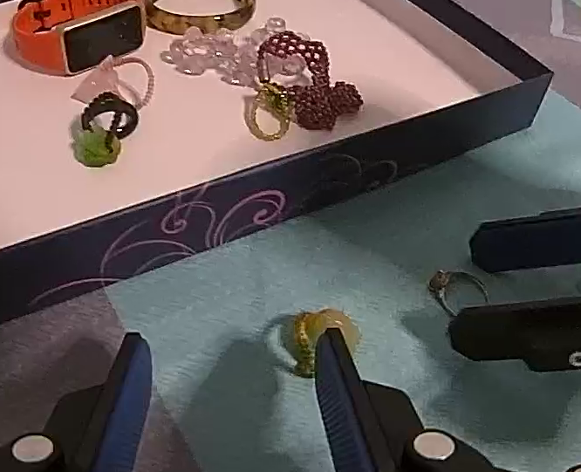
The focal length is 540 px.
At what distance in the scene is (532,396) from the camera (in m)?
0.149

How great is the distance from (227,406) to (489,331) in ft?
0.245

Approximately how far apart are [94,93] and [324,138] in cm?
9.6

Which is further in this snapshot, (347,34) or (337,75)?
(347,34)

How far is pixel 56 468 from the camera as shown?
0.073 meters

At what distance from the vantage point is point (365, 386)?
0.101m

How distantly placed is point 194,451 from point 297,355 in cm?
4.0

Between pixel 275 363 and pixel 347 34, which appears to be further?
pixel 347 34

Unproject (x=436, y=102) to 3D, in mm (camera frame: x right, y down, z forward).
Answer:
(70, -62, 241)

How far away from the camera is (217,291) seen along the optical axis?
0.161 meters

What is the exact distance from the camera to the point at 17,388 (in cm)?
13.0

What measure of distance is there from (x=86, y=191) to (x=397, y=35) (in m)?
0.193

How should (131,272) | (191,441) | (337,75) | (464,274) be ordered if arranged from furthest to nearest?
1. (337,75)
2. (464,274)
3. (131,272)
4. (191,441)

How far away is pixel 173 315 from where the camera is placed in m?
0.153

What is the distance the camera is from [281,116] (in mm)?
215

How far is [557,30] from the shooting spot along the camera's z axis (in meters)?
0.327

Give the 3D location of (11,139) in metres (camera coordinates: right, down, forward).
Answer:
(-0.110, -0.038, 0.189)
